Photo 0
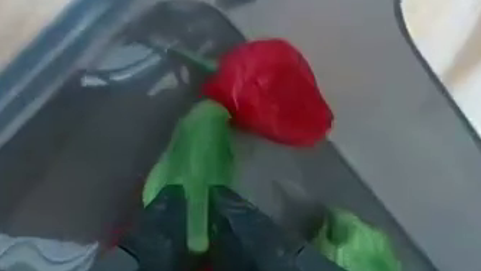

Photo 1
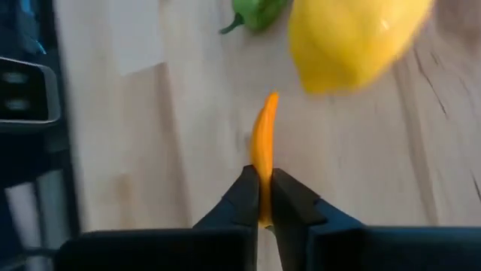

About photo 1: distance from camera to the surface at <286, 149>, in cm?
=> 13.5
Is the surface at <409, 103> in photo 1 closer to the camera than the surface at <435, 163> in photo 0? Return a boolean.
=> True
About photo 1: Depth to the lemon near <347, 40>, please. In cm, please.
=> 8.4
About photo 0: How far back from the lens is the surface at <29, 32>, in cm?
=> 12.6
